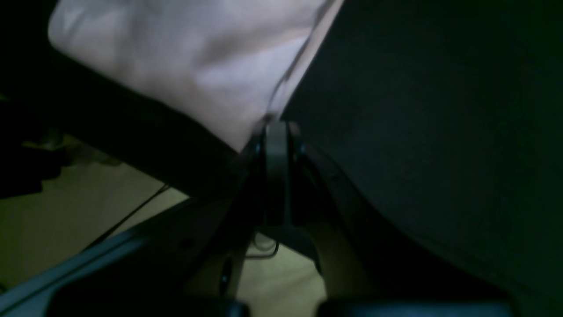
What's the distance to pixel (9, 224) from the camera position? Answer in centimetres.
Somewhere near 113.0 centimetres.
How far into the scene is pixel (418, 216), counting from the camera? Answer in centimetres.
Its depth is about 17.0 centimetres.
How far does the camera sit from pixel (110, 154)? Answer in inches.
Close to 7.9 inches.
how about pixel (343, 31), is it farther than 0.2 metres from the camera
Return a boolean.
false
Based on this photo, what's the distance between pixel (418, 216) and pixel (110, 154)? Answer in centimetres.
About 24.5 centimetres, straight-line.
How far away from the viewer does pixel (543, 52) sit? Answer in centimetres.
14.7 centimetres or so.
